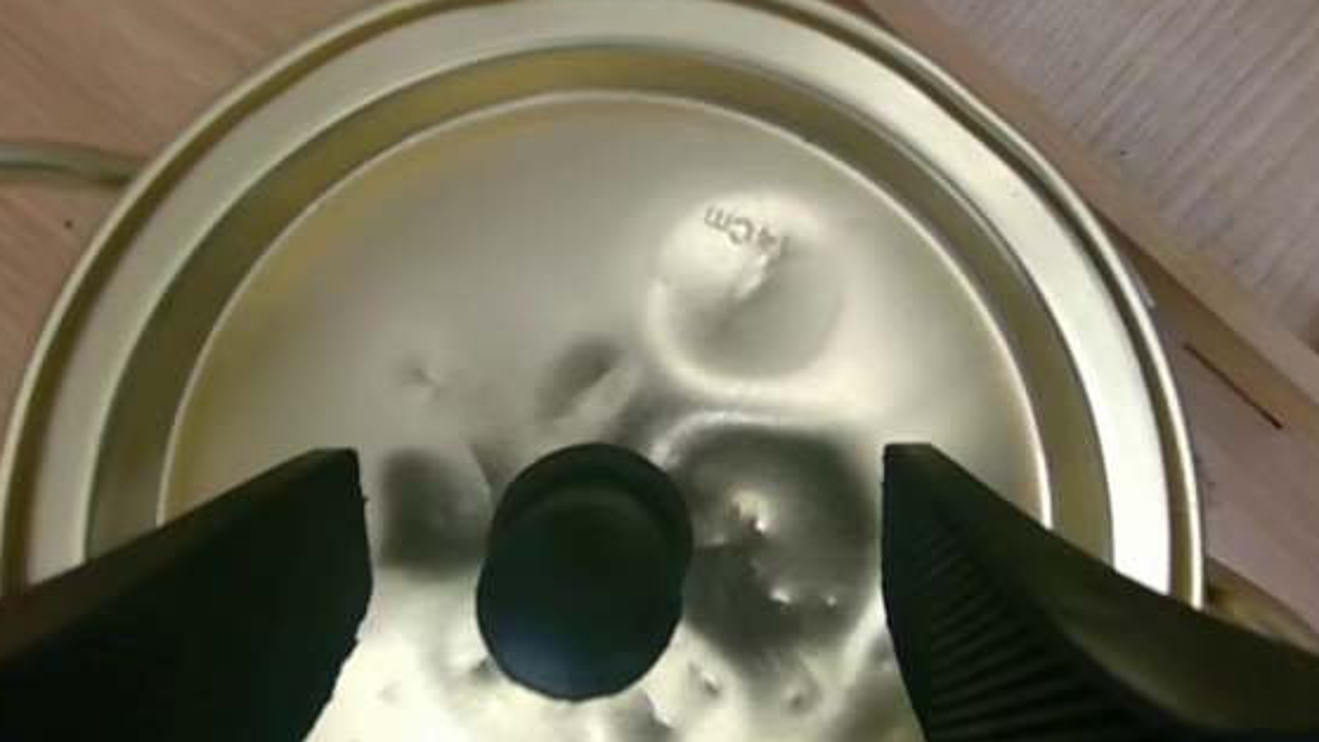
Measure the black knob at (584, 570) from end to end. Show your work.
True size ~ 2.9 cm
Opposite edges: (558, 697), (611, 445)
Size in the image = sqrt((611 - 558)**2 + (697 - 445)**2) = 258 px
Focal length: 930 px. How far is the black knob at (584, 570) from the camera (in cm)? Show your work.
Depth = focal length * true size / size in the image = 930 * 2.9 / 258 = 10.5 cm
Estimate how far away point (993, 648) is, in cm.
8.2
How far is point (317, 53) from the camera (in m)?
0.135
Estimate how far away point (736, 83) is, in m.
0.139
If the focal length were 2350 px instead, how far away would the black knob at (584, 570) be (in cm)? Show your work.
Depth = focal length * true size / size in the image = 2350 * 2.9 / 258 = 26.4 cm
